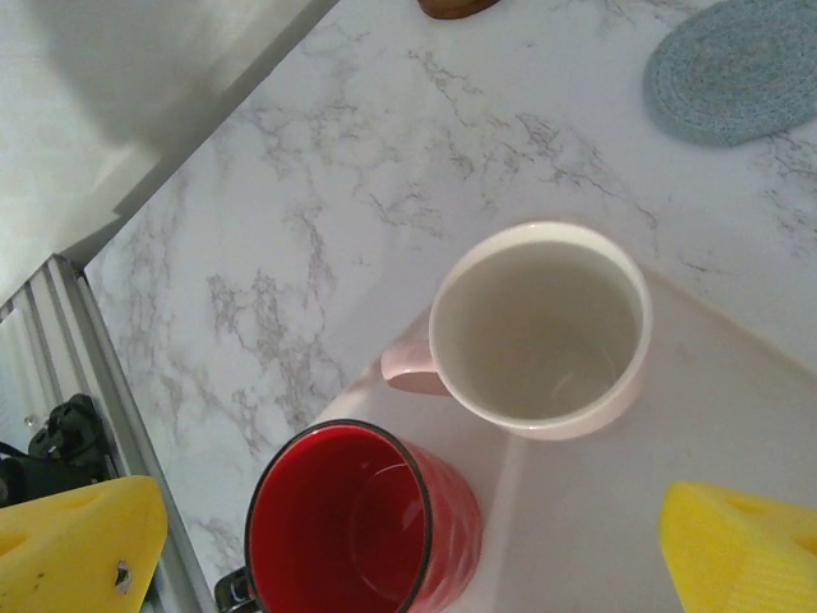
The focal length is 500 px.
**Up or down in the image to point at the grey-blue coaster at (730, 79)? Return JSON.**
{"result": "up"}

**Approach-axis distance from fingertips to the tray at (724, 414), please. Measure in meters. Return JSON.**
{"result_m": 0.125}

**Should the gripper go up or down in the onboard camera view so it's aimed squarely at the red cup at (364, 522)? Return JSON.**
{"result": "down"}

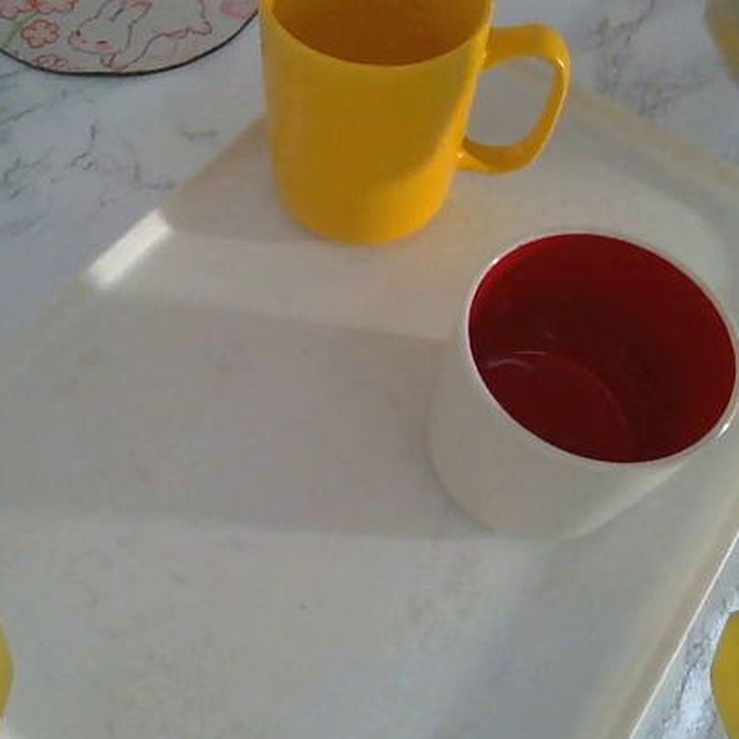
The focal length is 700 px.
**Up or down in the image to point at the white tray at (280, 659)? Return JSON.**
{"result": "down"}

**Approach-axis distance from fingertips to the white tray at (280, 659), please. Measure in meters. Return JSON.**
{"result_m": 0.103}

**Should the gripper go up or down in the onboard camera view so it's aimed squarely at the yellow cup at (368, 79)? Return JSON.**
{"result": "up"}

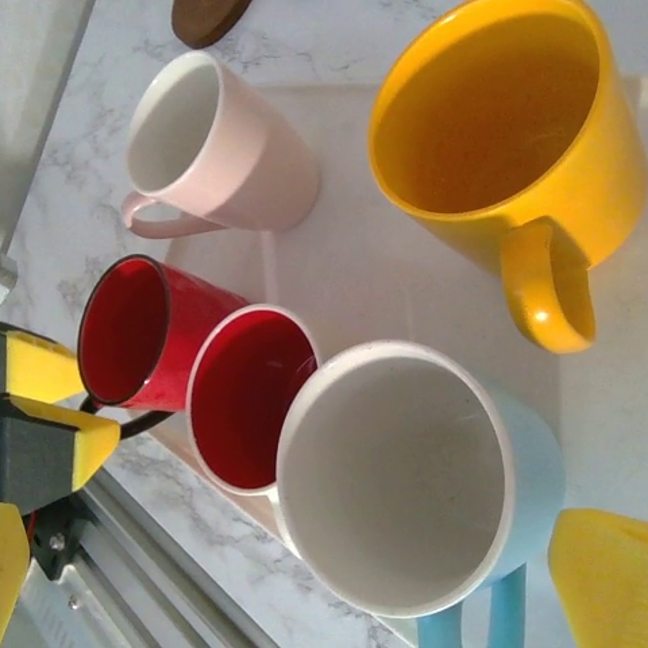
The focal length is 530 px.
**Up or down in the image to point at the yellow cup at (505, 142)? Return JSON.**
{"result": "up"}

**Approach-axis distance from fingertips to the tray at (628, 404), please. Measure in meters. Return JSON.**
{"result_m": 0.113}

